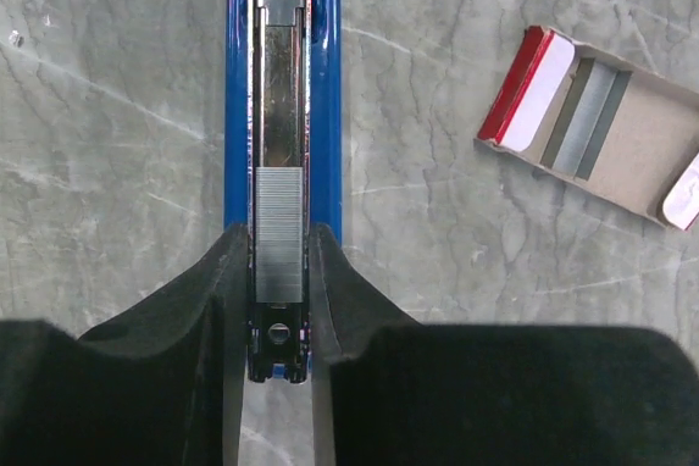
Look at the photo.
Q: Still short of the box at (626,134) after the jaws advance 6 centimetres straight ahead?
A: No
Q: The silver strip at (277,181) closer than 4 centimetres to the fingertips?
A: Yes
Q: Side offset from my fingertips to the box (centimeters)?
A: 11 centimetres right
